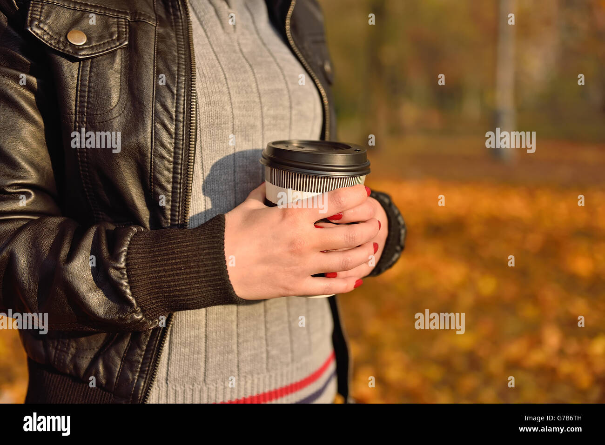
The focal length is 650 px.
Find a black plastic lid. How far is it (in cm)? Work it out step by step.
Pixel: (316, 157)
Edges: (263, 153), (368, 162)
Apparent span = sqrt((368 - 263)^2 + (162 - 153)^2) = 105 px
Actual span: about 9.0 cm
Depth = focal length * actual span / apparent span = 650 * 9.0 / 105 = 55.7 cm
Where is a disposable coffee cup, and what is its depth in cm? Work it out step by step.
Pixel: (311, 171)
Edges: (265, 181), (369, 161)
Apparent span = sqrt((369 - 265)^2 + (181 - 161)^2) = 106 px
Actual span: about 9.0 cm
Depth = focal length * actual span / apparent span = 650 * 9.0 / 106 = 55.2 cm
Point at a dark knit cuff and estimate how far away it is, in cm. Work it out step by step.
Pixel: (180, 269)
Edges: (128, 277), (225, 262)
Apparent span = sqrt((225 - 128)^2 + (277 - 262)^2) = 98 px
Actual span: about 8.1 cm
Depth = focal length * actual span / apparent span = 650 * 8.1 / 98 = 53.7 cm
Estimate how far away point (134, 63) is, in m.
0.564
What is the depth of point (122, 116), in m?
0.557
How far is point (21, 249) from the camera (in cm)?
52.3
